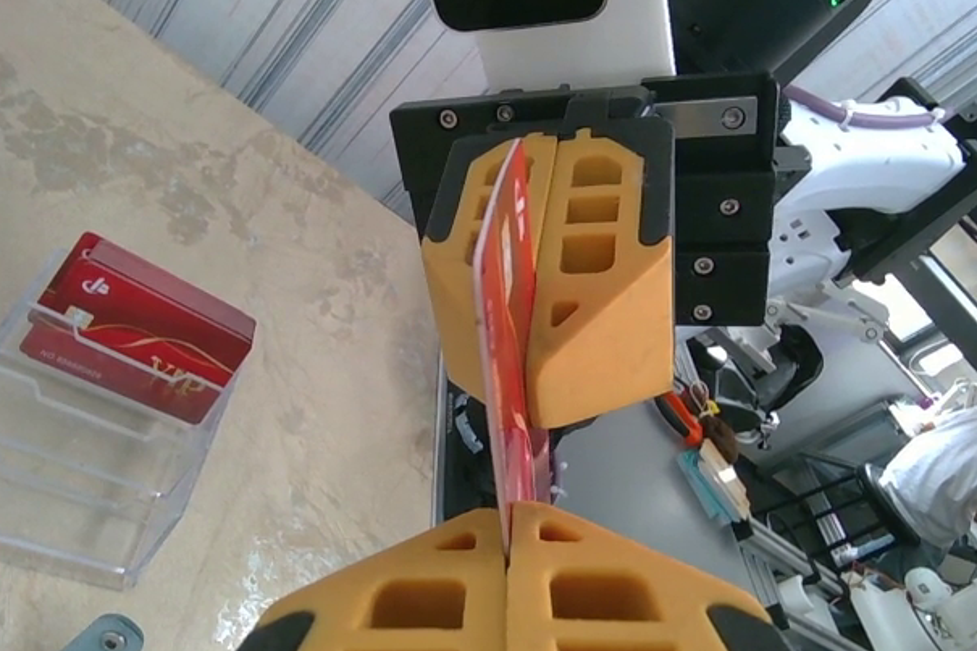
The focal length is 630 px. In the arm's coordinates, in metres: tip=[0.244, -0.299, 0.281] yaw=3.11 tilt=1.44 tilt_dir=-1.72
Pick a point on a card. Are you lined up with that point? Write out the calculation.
Card: pixel (509, 388)
Where the gripper would land, going straight down: (504, 532)
Error right in the picture ≈ -0.012 m
Error up in the picture ≈ 0.010 m
Picture right, in the arm's axes = (cos(yaw), sin(yaw)) = (cos(3.11), sin(3.11)) = (-1.000, 0.032)
Picture up, in the arm's axes = (-sin(yaw), cos(yaw)) = (-0.032, -1.000)
Move = error right × picture right + error up × picture up = -0.012 × (-1.000, 0.032) + 0.010 × (-0.032, -1.000) = (0.012, -0.010) m
Goal = tip + move = (0.244, -0.299) + (0.012, -0.010) = (0.256, -0.309) m
Distance to move = √(0.012² + (-0.010)²) = 0.016 m
Lined up (within 0.02 m)? 0.016 < 0.02, so yes
